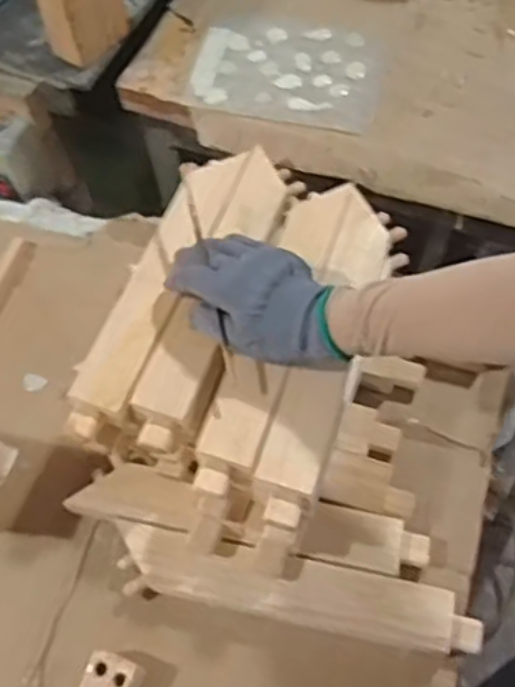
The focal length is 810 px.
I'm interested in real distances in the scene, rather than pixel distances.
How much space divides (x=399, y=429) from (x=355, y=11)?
44.6 cm

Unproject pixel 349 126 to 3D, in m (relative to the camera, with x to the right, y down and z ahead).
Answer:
(0.087, -0.206, 0.757)

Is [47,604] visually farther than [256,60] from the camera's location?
No

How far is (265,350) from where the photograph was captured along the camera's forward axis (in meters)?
0.59

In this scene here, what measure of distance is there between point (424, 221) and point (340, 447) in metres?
0.24

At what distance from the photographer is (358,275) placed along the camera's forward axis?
2.205ft

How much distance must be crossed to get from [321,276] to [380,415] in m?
0.14

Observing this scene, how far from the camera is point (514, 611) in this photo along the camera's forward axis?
53.68 inches

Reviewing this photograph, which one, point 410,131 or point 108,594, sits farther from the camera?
point 410,131

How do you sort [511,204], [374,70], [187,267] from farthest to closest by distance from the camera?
[374,70] → [511,204] → [187,267]

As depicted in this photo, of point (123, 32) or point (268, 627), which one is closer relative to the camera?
point (268, 627)

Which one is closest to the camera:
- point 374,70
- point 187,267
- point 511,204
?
point 187,267

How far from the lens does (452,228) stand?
2.566 feet

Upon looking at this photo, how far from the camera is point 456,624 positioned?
2.083 ft

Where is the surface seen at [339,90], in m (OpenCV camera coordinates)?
(0.081, -0.249, 0.782)

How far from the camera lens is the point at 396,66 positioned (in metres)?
0.80

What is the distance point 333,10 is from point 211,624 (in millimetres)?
612

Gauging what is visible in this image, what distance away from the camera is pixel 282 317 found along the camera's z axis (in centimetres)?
58.0

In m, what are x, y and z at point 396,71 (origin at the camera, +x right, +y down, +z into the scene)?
(0.139, -0.271, 0.789)

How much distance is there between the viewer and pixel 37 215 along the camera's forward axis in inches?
33.74

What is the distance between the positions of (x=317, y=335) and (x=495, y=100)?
1.173 ft

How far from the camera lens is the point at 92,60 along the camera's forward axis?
805 mm

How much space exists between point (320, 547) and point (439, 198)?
323 mm
